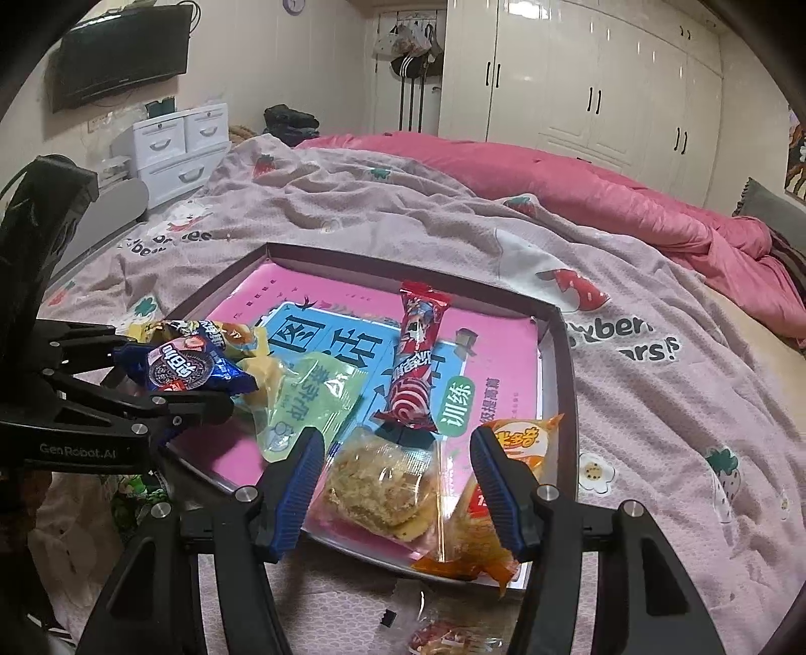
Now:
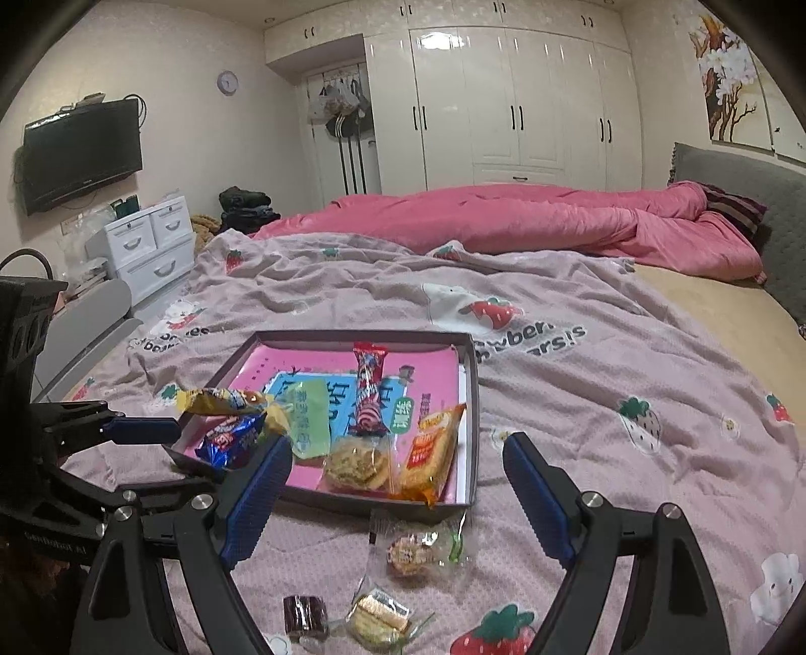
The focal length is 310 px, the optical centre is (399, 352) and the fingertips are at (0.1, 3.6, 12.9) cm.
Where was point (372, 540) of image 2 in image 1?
[388, 620]
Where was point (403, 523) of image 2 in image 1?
[443, 601]
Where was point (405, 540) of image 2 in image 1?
[443, 641]
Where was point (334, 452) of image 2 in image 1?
[347, 457]
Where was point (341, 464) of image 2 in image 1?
[357, 489]
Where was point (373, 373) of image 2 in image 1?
[426, 332]
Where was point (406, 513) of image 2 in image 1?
[454, 591]
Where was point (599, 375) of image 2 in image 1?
[695, 409]
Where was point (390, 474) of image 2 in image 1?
[436, 519]
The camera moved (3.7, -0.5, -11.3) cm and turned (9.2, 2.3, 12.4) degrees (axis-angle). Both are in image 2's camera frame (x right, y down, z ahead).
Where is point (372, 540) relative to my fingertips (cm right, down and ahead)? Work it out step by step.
Match in image 1: (388, 620)
Lens distortion: too large to triangulate
Depth by eye ≈ 19.0 cm
Right of the camera ≈ -1.9 cm
Down from the camera ≈ 13.3 cm
Offset = (right, down, depth) - fingertips = (-1.9, 13.3, 19.0) - (0.1, 3.6, 12.9) = (-2.0, 9.7, 6.1) cm
Between the fingers? no
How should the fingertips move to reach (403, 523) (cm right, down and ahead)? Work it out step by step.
Match in image 1: (443, 601)
Lens distortion: too large to triangulate
Depth by eye ≈ 19.8 cm
Right of the camera ≈ 0.3 cm
Down from the camera ≈ 12.2 cm
Offset = (right, down, depth) - fingertips = (0.3, 12.2, 19.8) - (0.1, 3.6, 12.9) = (0.2, 8.6, 6.9) cm
Between the fingers? no
